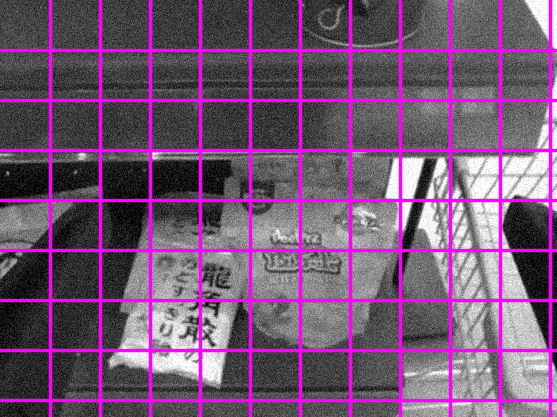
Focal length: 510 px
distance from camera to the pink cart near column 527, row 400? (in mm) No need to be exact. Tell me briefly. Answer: The pink cart near column 527, row 400 sits about 353 mm away.
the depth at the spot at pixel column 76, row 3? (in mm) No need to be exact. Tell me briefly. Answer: Close to 292 mm.
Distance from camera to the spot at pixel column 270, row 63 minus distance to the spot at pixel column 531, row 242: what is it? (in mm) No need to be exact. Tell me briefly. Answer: by 135 mm
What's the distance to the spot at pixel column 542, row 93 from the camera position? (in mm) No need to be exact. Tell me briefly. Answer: Around 259 mm.
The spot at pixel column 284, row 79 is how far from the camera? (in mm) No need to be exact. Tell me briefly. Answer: Maybe 250 mm.
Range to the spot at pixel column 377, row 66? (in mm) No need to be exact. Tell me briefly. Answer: About 252 mm from the camera.
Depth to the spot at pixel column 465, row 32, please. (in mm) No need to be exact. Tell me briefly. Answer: Around 269 mm.
